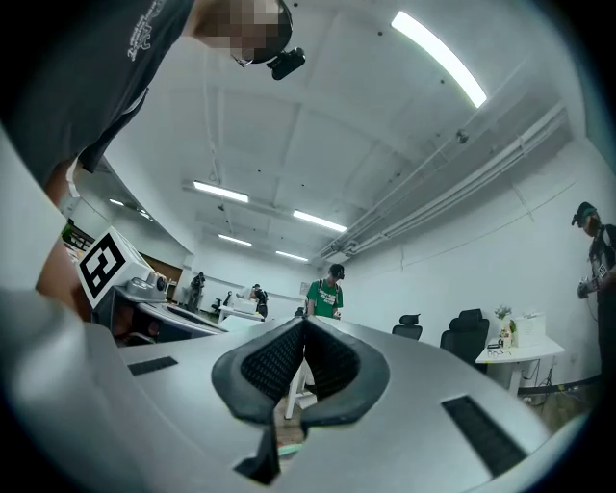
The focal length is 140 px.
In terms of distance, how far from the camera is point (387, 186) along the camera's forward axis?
2868 mm

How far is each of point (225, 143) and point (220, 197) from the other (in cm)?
172.6

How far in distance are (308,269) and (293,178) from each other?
4213 millimetres

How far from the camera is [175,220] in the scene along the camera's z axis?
3817 mm

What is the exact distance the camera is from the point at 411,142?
1922mm

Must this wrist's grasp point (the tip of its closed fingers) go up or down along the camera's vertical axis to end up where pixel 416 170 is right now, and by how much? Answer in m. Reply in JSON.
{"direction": "up", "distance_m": 1.172}

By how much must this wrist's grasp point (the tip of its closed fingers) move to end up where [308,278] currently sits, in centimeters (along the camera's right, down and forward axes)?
(14.1, 145.1, 618.6)

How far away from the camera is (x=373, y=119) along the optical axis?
181.2cm

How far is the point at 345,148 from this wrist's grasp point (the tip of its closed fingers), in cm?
305.0

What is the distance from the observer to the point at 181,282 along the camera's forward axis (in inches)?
179.74

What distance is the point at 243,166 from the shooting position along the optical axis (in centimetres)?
304.6

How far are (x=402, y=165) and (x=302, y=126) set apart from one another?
205.6 cm

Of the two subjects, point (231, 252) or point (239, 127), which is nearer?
point (239, 127)

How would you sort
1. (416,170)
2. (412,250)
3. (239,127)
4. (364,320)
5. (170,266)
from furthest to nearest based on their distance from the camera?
1. (170,266)
2. (364,320)
3. (412,250)
4. (239,127)
5. (416,170)

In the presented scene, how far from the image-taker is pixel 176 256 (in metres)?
4.63

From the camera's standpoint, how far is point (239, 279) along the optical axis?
5464mm

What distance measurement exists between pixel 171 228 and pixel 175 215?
1.504 feet

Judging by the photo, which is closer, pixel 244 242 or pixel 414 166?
pixel 414 166

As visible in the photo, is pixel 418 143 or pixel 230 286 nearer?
pixel 418 143

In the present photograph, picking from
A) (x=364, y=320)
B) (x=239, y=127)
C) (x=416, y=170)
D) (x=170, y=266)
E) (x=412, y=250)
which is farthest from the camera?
(x=170, y=266)

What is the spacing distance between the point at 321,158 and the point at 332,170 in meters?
0.36

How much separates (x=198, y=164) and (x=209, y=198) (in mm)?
1340

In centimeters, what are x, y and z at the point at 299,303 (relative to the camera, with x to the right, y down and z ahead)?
(-23.6, 248.2, 583.1)

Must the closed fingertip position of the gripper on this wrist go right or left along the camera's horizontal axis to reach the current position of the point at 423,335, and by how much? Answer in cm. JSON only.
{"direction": "right", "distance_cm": 204.4}

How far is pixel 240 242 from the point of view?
4.89 metres

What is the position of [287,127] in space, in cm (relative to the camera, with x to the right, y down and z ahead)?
(-32.9, -213.1, 220.8)

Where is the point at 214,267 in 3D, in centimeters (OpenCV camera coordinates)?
(-370.4, 91.4, 529.7)
